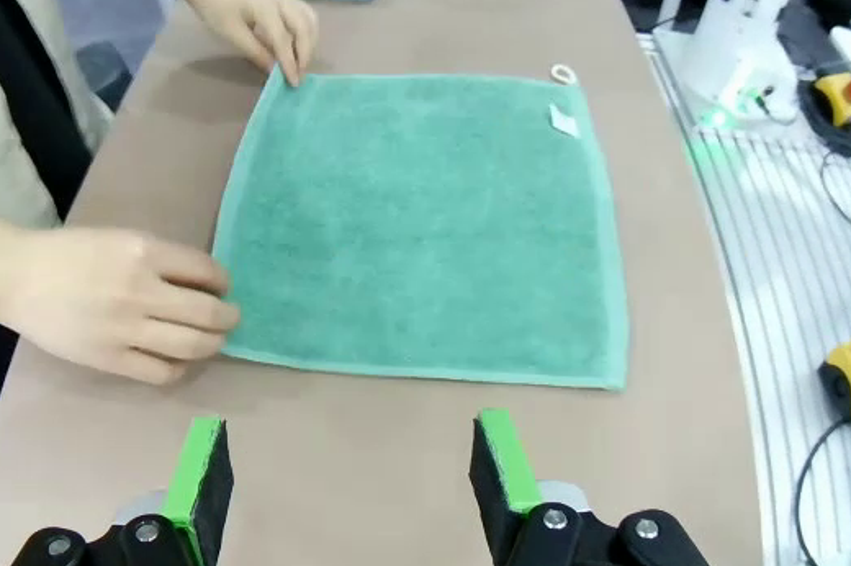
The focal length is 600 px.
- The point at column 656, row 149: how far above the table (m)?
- Roughly 0.000 meters.
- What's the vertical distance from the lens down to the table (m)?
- Roughly 0.393 meters.
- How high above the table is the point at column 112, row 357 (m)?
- Roughly 0.080 meters.
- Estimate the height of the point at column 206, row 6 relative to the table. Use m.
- Roughly 0.092 meters.
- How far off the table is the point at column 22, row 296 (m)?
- Roughly 0.123 meters.
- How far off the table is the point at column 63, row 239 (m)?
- Roughly 0.132 meters.
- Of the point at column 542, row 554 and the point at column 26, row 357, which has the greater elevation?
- The point at column 542, row 554.
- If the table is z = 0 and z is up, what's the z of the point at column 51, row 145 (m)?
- Roughly 0.023 meters.
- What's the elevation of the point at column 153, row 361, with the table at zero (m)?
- Roughly 0.065 meters.
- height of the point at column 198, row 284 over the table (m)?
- Roughly 0.081 meters.
